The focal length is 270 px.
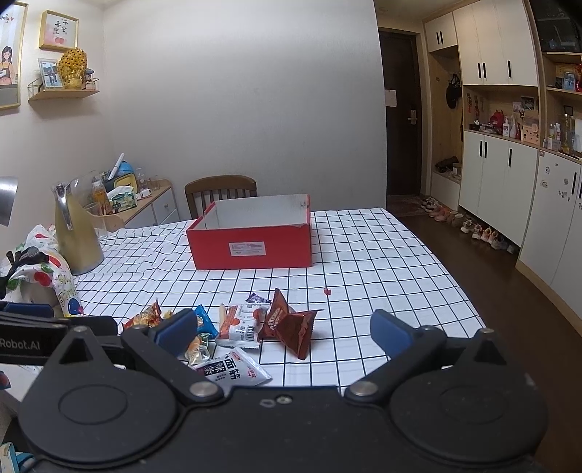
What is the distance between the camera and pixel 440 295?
1.493 ft

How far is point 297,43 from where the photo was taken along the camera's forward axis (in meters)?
1.13

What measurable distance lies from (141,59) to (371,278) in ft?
5.31

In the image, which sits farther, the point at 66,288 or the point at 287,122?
the point at 287,122

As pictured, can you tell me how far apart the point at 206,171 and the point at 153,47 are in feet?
2.77

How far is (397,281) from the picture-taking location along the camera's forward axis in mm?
514

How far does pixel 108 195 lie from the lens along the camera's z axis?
105.9 centimetres

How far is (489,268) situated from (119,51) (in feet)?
9.66

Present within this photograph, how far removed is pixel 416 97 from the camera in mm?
2568

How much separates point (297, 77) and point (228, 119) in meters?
0.43

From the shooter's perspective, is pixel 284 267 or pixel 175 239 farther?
pixel 175 239

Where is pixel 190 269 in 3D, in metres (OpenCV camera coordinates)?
(-0.233, 0.050, 0.635)

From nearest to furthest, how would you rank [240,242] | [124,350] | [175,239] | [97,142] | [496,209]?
1. [124,350]
2. [240,242]
3. [175,239]
4. [97,142]
5. [496,209]

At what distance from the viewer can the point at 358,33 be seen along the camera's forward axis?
1.09m

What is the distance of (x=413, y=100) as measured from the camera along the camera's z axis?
2.59m

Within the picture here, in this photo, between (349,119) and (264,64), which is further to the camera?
(349,119)

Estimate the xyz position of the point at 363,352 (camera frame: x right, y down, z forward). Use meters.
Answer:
(0.116, 0.154, 0.371)

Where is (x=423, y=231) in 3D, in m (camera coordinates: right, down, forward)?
(1.293, -0.155, 2.315)

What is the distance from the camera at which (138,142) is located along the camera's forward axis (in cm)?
132.9

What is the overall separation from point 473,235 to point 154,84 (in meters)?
2.74

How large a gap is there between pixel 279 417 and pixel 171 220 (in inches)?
60.33

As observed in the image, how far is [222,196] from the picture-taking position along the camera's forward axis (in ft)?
4.91

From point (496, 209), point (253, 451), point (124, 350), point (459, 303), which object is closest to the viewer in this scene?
point (253, 451)
